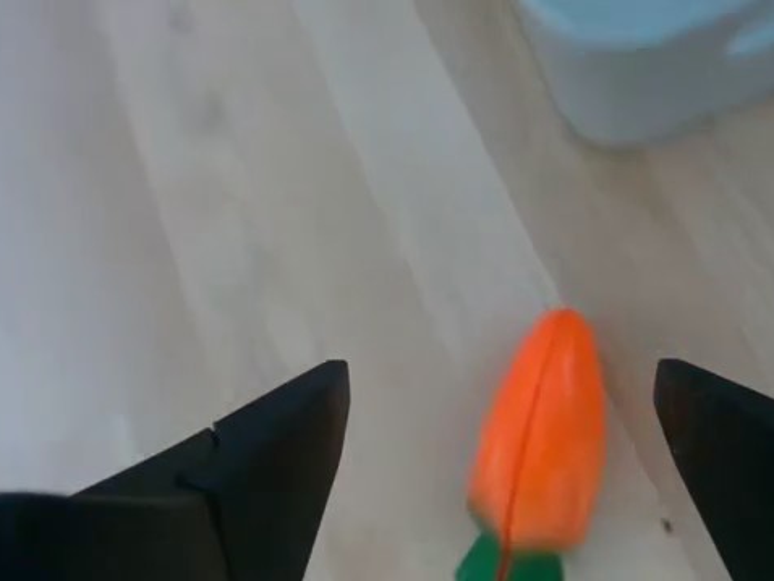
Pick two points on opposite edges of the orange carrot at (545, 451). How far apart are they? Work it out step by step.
Actual span ≈ 3.9 cm
Endpoints: (480, 439), (605, 462)
Apparent span = √((605 − 480)² + (462 − 439)²) = 127 px
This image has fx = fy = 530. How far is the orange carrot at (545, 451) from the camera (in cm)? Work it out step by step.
Depth = focal length × actual span ÷ apparent span = 530 × 3.9 ÷ 127 = 16.3 cm
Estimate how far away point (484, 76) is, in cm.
20.5
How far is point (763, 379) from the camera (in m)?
0.166
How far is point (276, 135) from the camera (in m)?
0.228
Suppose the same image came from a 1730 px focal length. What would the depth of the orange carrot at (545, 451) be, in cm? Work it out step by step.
Depth = focal length × actual span ÷ apparent span = 1730 × 3.9 ÷ 127 = 53.1 cm
